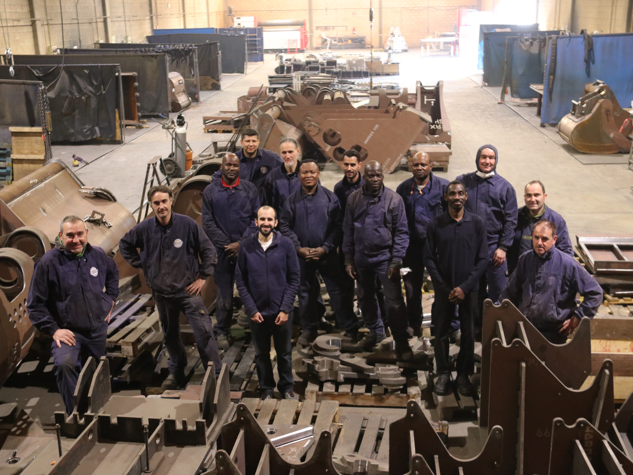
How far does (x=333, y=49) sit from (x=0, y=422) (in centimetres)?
3867

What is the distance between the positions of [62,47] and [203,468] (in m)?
21.4

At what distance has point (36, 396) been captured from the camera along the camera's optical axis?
5.82 m

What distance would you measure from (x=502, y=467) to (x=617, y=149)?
40.1ft

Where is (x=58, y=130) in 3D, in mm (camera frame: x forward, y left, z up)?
(16462, 6339, 2629)

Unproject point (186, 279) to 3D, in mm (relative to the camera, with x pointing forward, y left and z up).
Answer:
(5494, 1069, -347)

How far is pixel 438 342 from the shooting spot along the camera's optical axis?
18.0ft

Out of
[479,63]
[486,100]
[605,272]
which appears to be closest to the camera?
[605,272]

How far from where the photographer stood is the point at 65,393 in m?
4.94

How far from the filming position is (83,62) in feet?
63.0

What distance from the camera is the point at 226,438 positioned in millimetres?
3567

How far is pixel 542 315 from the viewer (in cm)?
487

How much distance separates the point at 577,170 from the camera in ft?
43.5

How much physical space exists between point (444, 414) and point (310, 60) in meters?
21.9

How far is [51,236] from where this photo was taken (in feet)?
24.3

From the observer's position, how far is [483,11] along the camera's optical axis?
4044cm

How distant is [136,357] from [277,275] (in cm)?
174

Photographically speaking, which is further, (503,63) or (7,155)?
(503,63)

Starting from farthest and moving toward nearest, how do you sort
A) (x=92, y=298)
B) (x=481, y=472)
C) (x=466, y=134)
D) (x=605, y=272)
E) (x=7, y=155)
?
(x=466, y=134), (x=7, y=155), (x=605, y=272), (x=92, y=298), (x=481, y=472)

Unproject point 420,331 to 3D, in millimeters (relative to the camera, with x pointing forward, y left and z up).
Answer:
(6395, -998, -905)

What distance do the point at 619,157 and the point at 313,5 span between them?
31895mm

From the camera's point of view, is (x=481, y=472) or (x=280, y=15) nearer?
(x=481, y=472)
